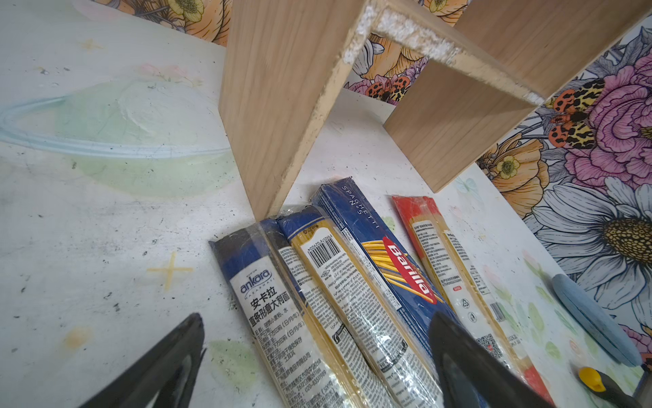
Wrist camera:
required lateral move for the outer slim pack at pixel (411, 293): right
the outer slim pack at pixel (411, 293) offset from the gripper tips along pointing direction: 11.2 cm
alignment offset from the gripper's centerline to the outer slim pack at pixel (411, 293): right by 10.1 cm, then down by 10.8 cm
